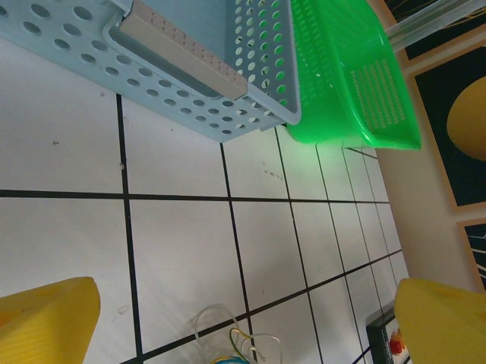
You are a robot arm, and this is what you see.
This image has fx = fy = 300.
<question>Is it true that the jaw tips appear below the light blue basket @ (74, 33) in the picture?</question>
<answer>yes</answer>
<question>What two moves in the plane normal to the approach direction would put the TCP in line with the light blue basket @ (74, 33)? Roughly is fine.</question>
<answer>4in to the left; 3in up</answer>
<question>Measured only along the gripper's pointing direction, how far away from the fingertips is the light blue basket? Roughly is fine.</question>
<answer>4in</answer>
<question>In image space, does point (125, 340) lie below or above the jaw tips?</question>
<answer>below</answer>
